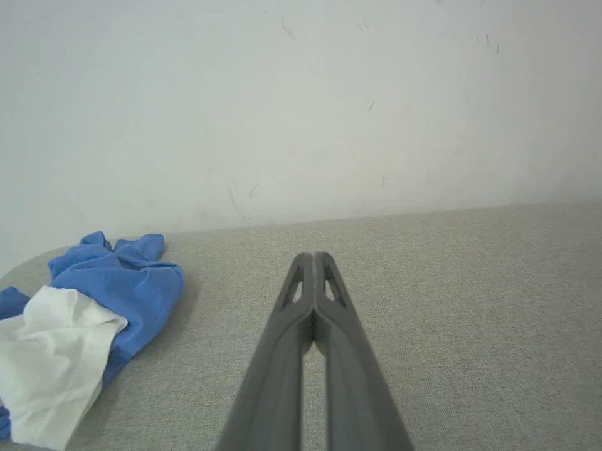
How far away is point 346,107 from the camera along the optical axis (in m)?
0.46

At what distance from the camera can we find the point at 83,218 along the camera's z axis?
1.880 ft

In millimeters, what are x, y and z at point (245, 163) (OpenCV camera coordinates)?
(-91, -101, 517)

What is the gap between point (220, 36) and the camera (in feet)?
1.35

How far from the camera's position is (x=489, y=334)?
239 mm

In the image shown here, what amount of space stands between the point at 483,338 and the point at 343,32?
400 millimetres

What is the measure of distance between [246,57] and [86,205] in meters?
0.38

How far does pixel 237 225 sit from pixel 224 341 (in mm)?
340

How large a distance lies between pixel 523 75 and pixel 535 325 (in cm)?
39.2

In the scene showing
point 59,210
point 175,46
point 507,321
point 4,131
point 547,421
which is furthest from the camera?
point 59,210

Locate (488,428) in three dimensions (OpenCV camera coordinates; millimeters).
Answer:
(117, 128, 186)

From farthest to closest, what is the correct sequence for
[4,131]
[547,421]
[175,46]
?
1. [4,131]
2. [175,46]
3. [547,421]

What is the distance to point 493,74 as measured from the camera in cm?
43.4

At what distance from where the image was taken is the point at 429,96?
0.45 m

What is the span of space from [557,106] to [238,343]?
58.3 cm

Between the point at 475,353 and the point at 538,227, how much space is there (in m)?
0.24

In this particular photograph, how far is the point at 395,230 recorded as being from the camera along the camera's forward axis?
39.2 centimetres

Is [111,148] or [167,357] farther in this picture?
[111,148]

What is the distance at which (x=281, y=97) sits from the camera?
456 mm

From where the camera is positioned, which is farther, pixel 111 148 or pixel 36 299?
pixel 111 148

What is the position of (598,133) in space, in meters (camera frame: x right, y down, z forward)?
(0.515, -0.160, 0.484)

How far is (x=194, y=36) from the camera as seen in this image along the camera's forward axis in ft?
1.34
